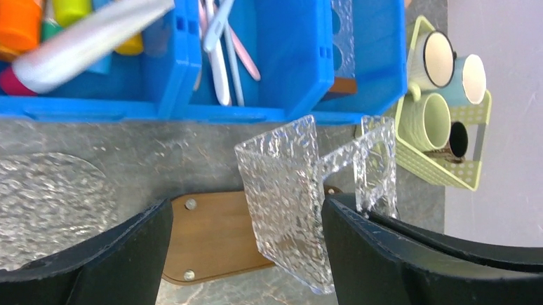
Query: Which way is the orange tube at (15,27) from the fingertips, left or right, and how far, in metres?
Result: 0.169 metres left
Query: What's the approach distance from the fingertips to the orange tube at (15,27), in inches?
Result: roughly 5.5 inches
